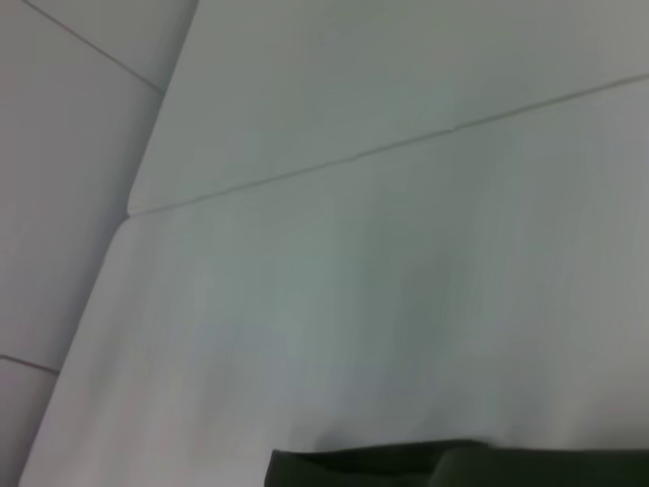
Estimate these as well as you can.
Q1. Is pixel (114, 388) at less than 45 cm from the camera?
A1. No.

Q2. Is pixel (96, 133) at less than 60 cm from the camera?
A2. No.

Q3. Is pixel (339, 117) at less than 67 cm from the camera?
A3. Yes.

